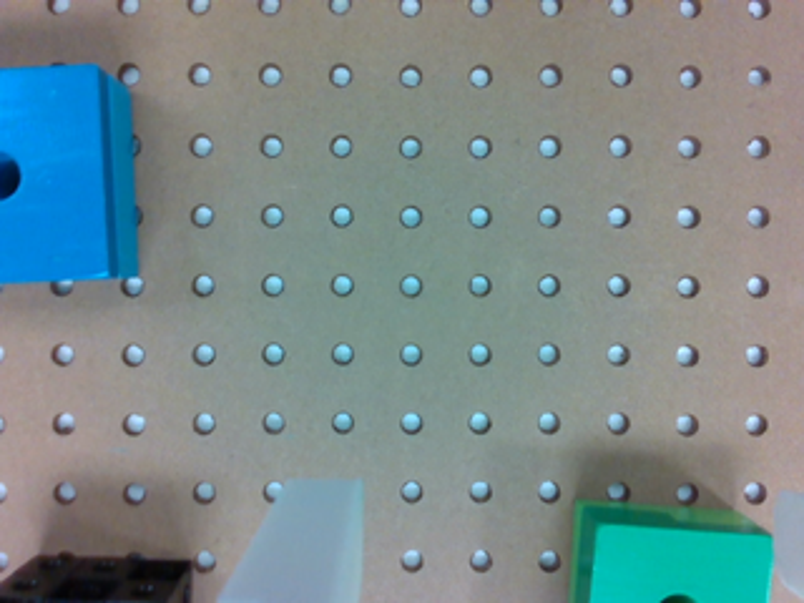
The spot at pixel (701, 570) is 3.1 cm above the table.
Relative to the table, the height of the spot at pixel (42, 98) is 2.8 cm.
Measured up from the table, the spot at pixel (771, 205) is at 0.0 cm.
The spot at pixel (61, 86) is 2.8 cm above the table.
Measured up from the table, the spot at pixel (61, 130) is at 2.7 cm.
